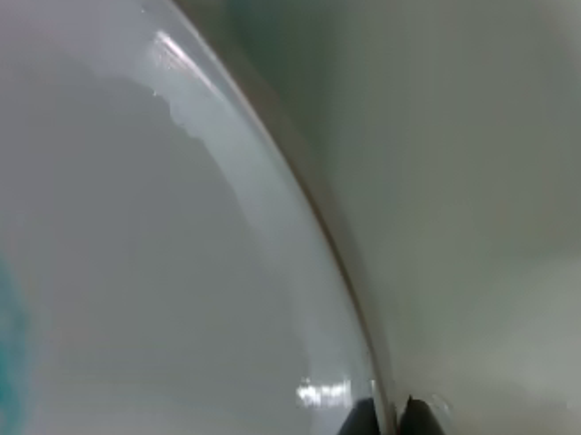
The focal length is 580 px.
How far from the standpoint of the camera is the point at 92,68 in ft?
0.393

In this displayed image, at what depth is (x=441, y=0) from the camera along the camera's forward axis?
100mm

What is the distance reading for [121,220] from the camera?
128 millimetres

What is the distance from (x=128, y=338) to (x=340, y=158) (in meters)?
0.064

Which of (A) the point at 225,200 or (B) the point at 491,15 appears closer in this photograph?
(B) the point at 491,15

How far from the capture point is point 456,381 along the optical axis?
0.398ft

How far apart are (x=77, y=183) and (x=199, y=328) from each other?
40mm

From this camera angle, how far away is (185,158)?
118 mm

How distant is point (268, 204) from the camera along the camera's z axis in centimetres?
11.6

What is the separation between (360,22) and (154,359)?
3.39 inches

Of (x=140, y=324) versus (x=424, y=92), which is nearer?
(x=424, y=92)

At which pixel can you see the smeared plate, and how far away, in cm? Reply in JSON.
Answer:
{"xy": [45, 253], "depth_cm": 14.1}

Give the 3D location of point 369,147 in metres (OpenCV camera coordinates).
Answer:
(0.016, -0.014, 0.114)

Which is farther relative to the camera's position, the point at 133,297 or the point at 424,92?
the point at 133,297

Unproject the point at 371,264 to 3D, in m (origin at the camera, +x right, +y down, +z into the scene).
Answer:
(0.017, 0.010, 0.121)

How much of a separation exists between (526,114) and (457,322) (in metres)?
0.046

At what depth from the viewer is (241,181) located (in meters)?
0.116

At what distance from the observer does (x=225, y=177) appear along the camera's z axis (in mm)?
116
